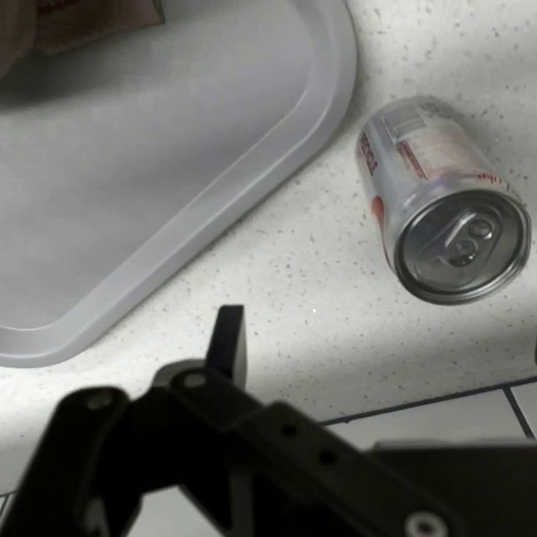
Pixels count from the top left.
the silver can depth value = 20.1 cm
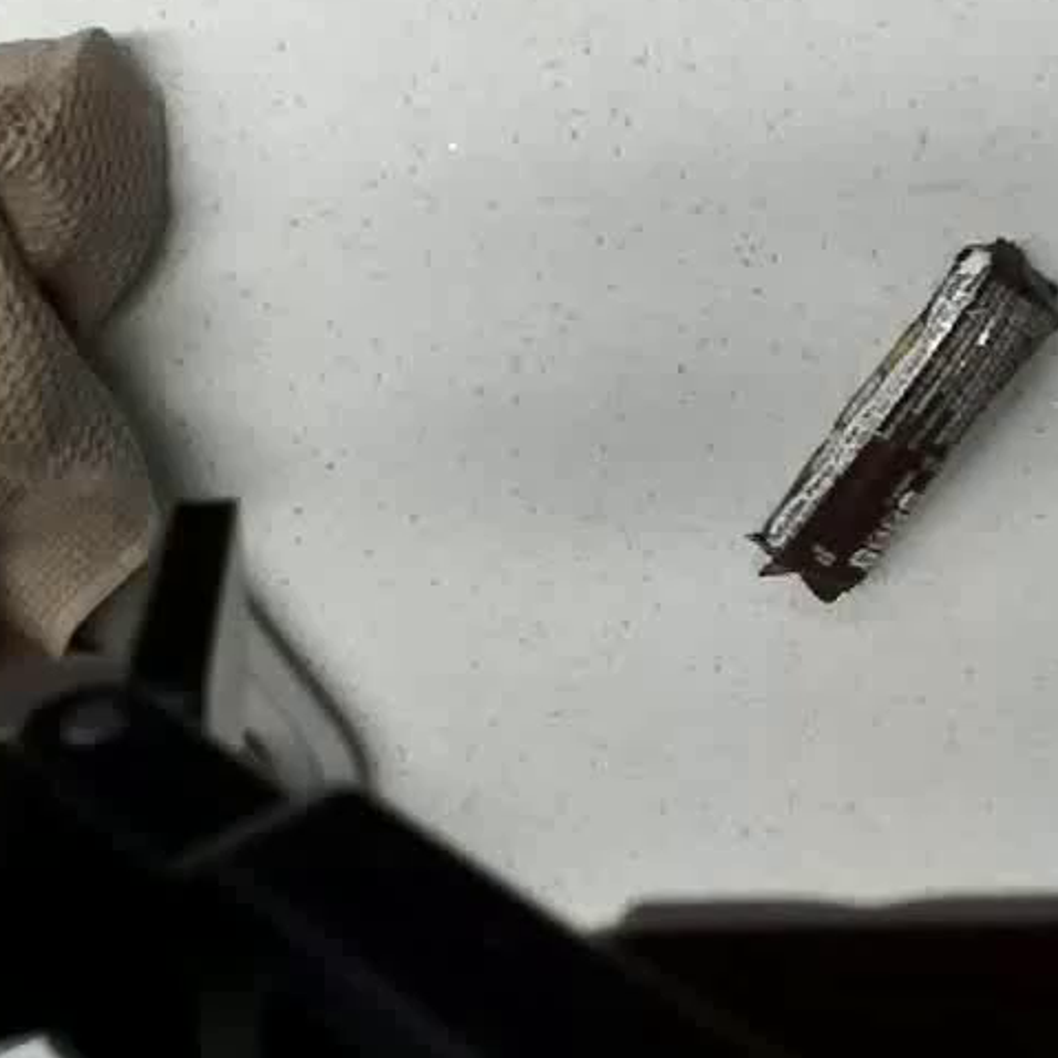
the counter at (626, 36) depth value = 48.3 cm
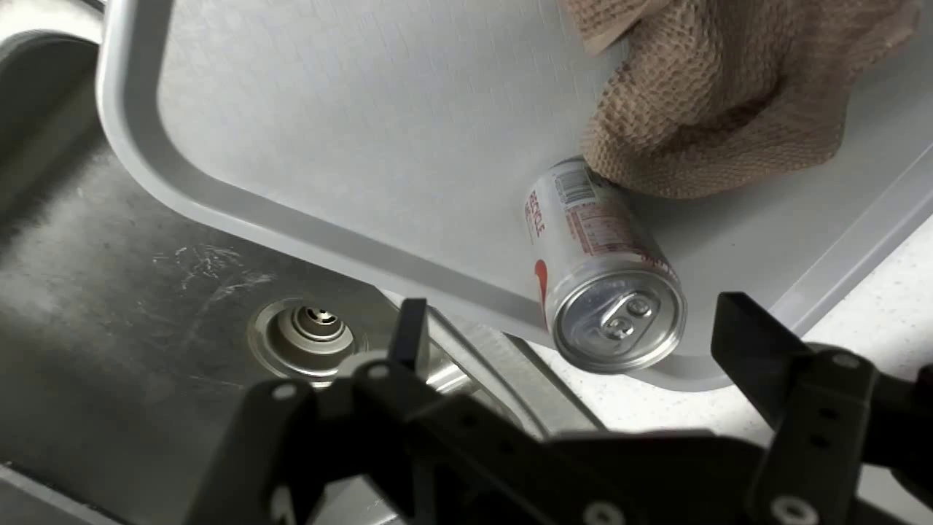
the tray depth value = 27.2 cm
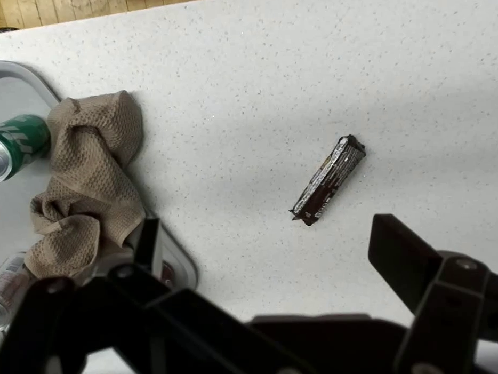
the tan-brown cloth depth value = 45.2 cm
